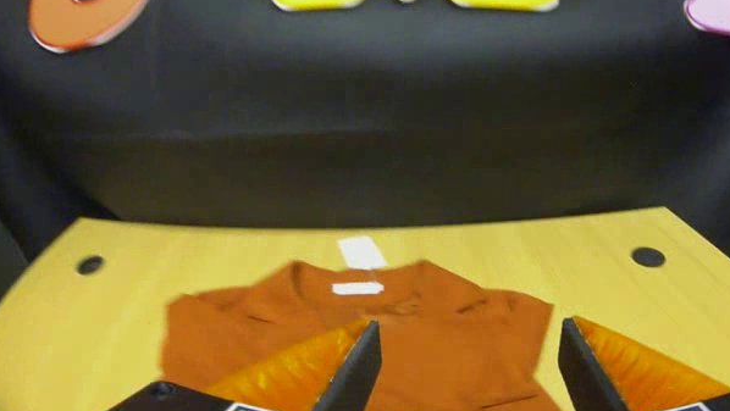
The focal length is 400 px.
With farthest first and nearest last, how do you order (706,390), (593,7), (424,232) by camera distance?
(424,232) > (593,7) > (706,390)

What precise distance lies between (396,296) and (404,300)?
13 millimetres

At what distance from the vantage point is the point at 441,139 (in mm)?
494

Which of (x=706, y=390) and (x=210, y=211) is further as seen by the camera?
(x=210, y=211)

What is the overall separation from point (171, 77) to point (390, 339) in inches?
17.85

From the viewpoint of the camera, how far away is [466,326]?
410mm

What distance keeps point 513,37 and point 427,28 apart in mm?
107

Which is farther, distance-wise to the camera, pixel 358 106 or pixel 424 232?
pixel 424 232

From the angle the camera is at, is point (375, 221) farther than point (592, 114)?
Yes

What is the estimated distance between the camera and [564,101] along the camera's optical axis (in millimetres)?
451

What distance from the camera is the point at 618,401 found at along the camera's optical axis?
0.07 meters

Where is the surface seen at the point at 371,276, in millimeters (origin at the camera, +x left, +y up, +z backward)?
(-6, -103, -497)

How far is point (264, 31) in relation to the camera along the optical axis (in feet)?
1.39

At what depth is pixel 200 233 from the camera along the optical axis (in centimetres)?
60.8

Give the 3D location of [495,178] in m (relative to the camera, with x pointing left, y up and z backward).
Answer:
(-0.185, 0.043, -0.534)

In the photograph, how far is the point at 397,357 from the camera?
382 millimetres

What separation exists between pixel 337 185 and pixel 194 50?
0.29m

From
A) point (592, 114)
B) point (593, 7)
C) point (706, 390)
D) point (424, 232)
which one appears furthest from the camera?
point (424, 232)

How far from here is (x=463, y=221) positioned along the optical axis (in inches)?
23.02

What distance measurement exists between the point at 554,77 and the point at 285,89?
346 mm

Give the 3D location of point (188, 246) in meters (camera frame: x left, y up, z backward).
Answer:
(0.293, -0.081, -0.591)

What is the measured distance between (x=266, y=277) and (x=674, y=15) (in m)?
0.71

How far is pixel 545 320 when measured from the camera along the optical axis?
1.313 feet
